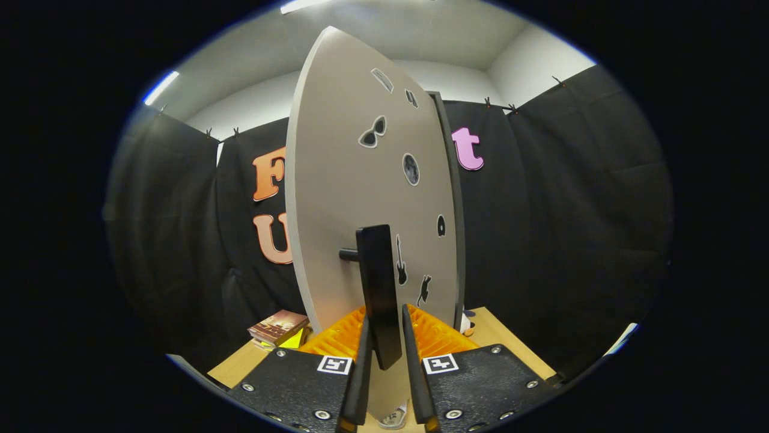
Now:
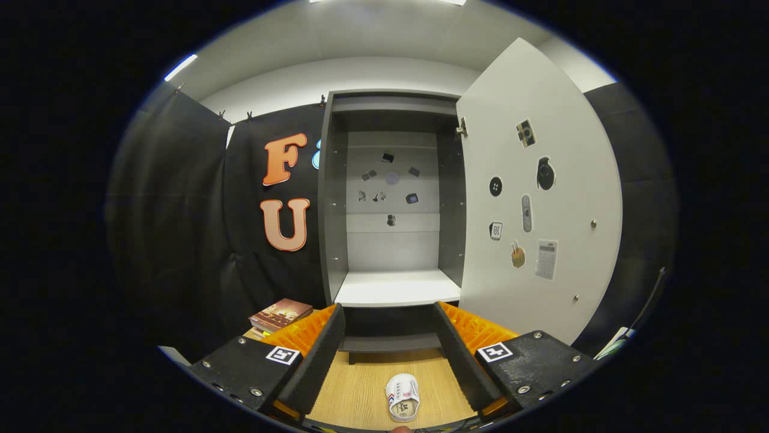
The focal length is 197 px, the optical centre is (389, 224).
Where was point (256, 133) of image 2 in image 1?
[244, 148]
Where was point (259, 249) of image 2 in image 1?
[257, 263]
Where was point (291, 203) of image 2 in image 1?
[281, 217]
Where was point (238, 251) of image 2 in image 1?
[236, 265]
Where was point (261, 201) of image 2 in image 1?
[253, 216]
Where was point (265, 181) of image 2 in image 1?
[256, 197]
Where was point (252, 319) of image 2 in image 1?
[251, 330]
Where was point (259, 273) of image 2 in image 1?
[258, 286]
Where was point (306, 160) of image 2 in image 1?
hidden
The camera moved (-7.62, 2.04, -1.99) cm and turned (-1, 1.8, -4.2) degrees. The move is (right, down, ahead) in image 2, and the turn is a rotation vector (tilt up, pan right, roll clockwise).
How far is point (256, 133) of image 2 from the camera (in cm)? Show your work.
Same point in image 1: (244, 148)
Lens distortion: too large to triangulate
Depth by eye ≈ 86.0 cm
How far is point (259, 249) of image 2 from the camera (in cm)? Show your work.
Same point in image 1: (257, 263)
Lens distortion: too large to triangulate
Depth by eye ≈ 88.5 cm
